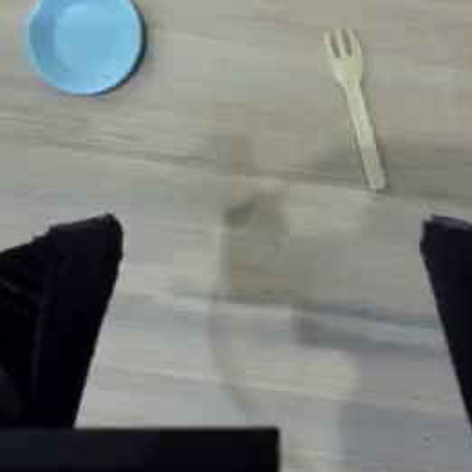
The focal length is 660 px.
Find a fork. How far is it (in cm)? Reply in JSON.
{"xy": [342, 44], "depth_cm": 45.9}
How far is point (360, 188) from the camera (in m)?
0.462
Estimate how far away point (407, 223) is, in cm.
46.2
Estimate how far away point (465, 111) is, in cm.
46.1
